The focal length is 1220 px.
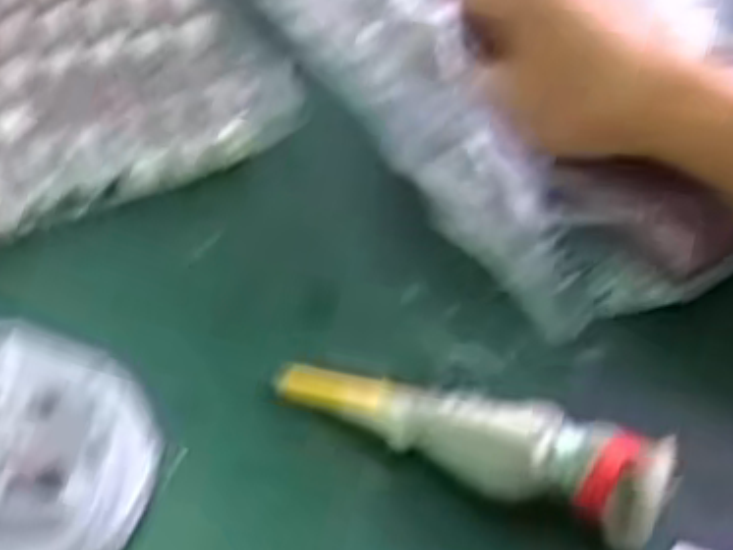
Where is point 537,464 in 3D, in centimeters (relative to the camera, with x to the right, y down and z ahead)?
(6.1, 6.8, 44.5)

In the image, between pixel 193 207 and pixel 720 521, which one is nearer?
pixel 720 521

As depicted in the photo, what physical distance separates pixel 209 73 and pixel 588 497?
0.276 meters

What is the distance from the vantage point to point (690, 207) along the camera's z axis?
0.515 m

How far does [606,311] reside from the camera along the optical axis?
0.510 meters

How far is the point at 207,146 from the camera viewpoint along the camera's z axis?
558 mm

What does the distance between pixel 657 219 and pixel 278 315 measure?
165 millimetres

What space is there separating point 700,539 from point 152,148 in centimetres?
28.9

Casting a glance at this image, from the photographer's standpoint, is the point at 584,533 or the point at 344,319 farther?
the point at 344,319

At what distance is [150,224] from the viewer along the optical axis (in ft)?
1.768

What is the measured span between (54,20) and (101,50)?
48mm

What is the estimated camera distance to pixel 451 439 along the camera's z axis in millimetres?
458

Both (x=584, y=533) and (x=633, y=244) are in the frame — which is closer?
(x=584, y=533)

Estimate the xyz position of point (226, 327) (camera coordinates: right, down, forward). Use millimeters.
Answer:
(-61, 22, 529)

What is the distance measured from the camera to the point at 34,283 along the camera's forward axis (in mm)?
519

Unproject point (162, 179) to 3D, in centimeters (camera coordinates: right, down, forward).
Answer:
(-9.4, -4.4, 55.4)

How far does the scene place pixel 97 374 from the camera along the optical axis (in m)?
0.456

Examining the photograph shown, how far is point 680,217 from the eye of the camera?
514 millimetres

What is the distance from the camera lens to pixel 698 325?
19.93 inches

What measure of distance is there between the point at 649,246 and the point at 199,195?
195 millimetres

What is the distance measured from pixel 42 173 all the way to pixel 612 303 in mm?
255
